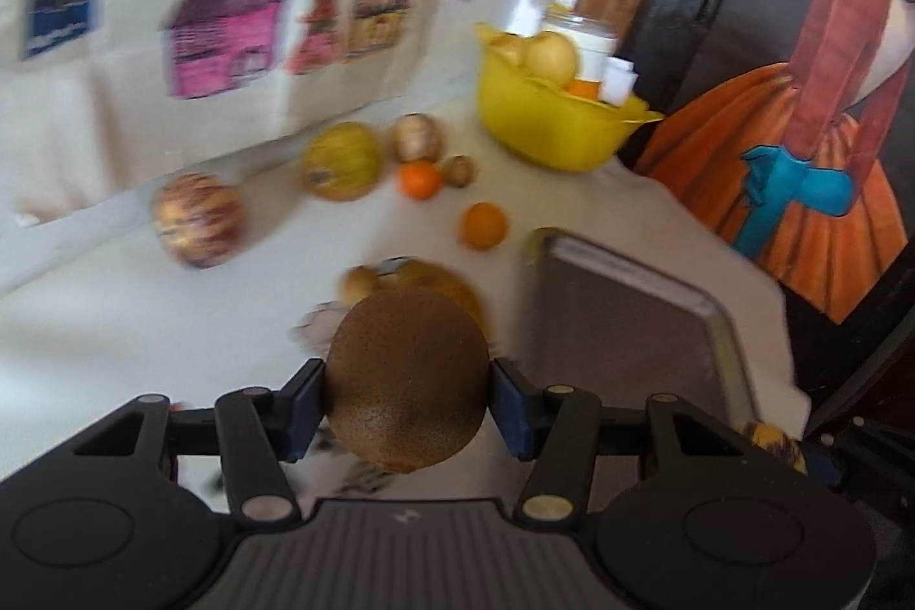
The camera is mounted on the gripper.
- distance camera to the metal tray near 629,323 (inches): 13.2
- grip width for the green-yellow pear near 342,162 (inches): 2.3
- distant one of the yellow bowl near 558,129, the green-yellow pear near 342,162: yellow bowl
